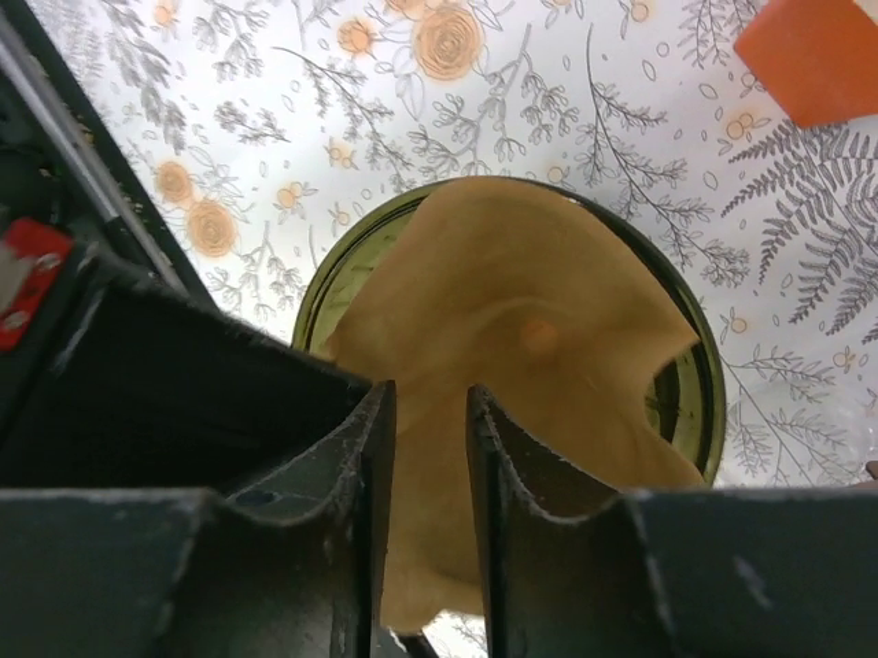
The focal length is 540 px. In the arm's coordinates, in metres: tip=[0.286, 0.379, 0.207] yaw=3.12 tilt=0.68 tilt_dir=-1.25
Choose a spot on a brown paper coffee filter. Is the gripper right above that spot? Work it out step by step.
Brown paper coffee filter: pixel (441, 322)
Where the gripper would land: (436, 384)
Gap right in the image ≈ 0.002 m
Gap up in the image ≈ 0.019 m
Image right, in the arm's axes = (cos(yaw), sin(yaw)) = (cos(3.12), sin(3.12)) = (-1.000, 0.022)
Image up, in the arm's axes = (-sin(yaw), cos(yaw)) = (-0.022, -1.000)
Move = gap right × image right + gap up × image up = 0.002 × (-1.000, 0.022) + 0.019 × (-0.022, -1.000) = (-0.002, -0.019) m
Target = tip + move = (0.286, 0.379) + (-0.002, -0.019) = (0.284, 0.360) m
Distance to move = √((-0.002)² + (-0.019)²) = 0.019 m
Lined up (within 0.02 m)? 0.019 < 0.02, so yes
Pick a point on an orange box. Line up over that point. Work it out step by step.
Orange box: pixel (810, 51)
Where the gripper would land: (436, 384)
Gap right in the image ≈ 0.121 m
Gap up in the image ≈ 0.107 m
Image right, in the arm's axes = (cos(yaw), sin(yaw)) = (cos(3.12), sin(3.12)) = (-1.000, 0.022)
Image up, in the arm's axes = (-sin(yaw), cos(yaw)) = (-0.022, -1.000)
Move = gap right × image right + gap up × image up = 0.121 × (-1.000, 0.022) + 0.107 × (-0.022, -1.000) = (-0.123, -0.104) m
Target = tip + move = (0.286, 0.379) + (-0.123, -0.104) = (0.163, 0.275) m
Distance to move = √((-0.123)² + (-0.104)²) = 0.161 m
Lined up to begin with (within 0.02 m)? 0.161 ≥ 0.02, so no
